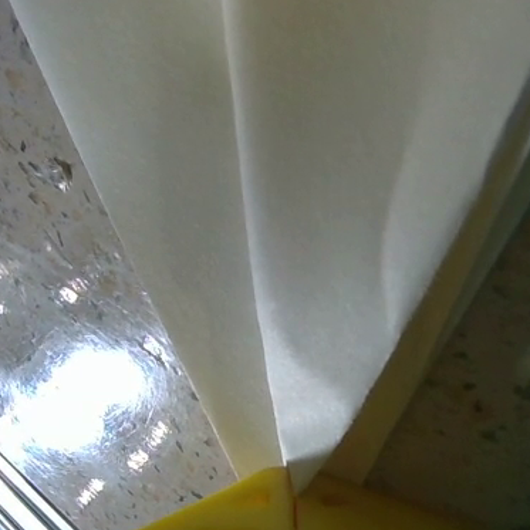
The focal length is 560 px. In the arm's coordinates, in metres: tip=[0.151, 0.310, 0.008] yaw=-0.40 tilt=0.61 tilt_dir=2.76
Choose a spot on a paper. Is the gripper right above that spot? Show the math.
Paper: pixel (284, 112)
Where the gripper would land: (300, 495)
Offset right in the image: about 0.002 m
Offset up in the image: about 0.063 m
Image right, in the arm's axes = (cos(yaw), sin(yaw)) = (cos(-0.40), sin(-0.40)) = (0.921, -0.389)
Image up, in the arm's axes = (-sin(yaw), cos(yaw)) = (0.389, 0.921)
Move = offset right * image right + offset up * image up = 0.002 * (0.921, -0.389) + 0.063 * (0.389, 0.921) = (0.026, 0.057) m
Goal = tip + move = (0.151, 0.310) + (0.026, 0.057) = (0.177, 0.367) m
Length of the move = sqrt(0.026^2 + 0.057^2) = 0.063 m
Lined up (within 0.02 m)? 0.063 >= 0.02, so no
